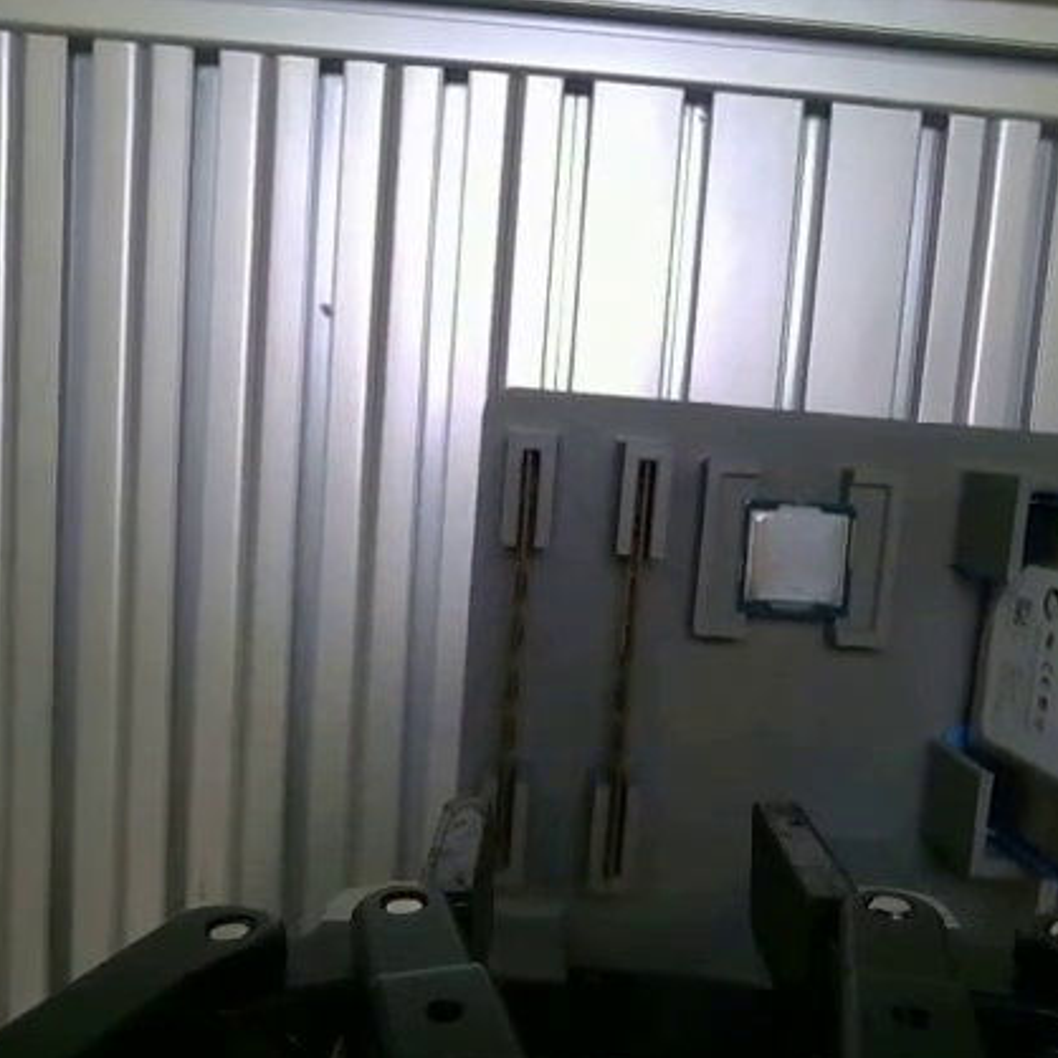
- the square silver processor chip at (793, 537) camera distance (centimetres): 31.9
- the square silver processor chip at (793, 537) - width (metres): 0.033
